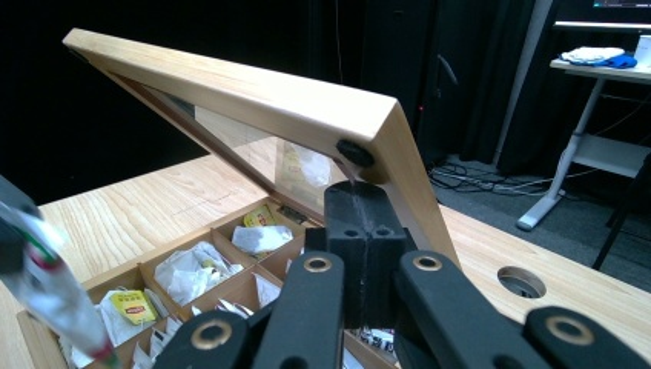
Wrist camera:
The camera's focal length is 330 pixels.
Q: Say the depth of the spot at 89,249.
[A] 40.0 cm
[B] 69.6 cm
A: [A] 40.0 cm
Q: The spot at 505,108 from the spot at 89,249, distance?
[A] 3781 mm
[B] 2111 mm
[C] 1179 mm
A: [B] 2111 mm
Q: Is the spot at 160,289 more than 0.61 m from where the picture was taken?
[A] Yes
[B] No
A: [B] No
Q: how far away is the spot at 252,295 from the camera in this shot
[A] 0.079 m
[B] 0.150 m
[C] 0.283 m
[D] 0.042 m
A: [C] 0.283 m
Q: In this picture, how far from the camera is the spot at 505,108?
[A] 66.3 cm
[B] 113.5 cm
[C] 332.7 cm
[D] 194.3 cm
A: [D] 194.3 cm
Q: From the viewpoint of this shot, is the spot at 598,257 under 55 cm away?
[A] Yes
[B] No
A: [B] No
